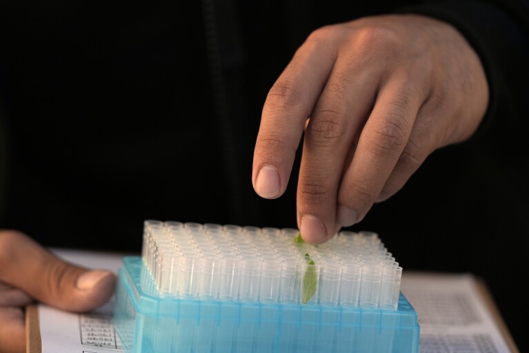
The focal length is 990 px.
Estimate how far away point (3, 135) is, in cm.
63.8
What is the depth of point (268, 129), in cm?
44.6
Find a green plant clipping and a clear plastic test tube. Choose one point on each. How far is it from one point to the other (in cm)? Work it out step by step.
Green plant clipping: at (309, 282), depth ≈ 43.6 cm
Clear plastic test tube: at (351, 283), depth ≈ 43.9 cm
Gap across the image ≈ 1.9 cm
Depth gap = 43.9 − 43.6 = 0.3 cm
Total distance = √(gap across the image² + depth gap²) = √(1.9² + 0.3²) = 1.9 cm
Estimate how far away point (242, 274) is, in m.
0.430
